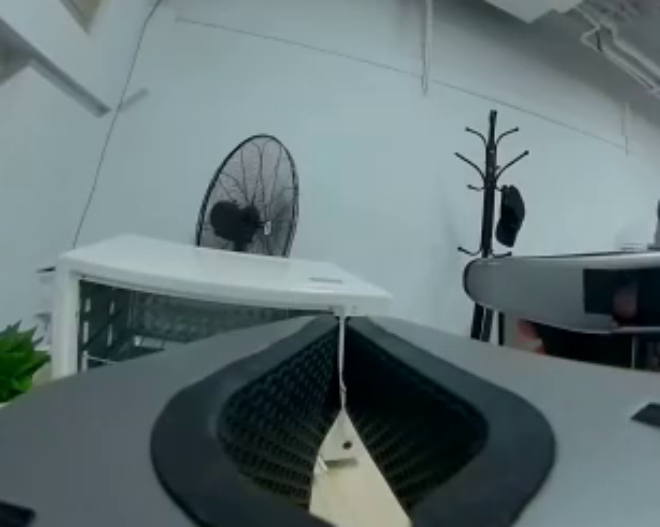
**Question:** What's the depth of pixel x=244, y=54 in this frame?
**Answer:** 5.1 ft

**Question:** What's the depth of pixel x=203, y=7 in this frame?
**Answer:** 4.7 ft

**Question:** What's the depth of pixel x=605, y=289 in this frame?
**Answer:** 0.4 ft

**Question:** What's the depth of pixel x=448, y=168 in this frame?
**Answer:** 6.4 ft

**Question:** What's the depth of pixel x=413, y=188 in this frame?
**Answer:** 6.2 ft

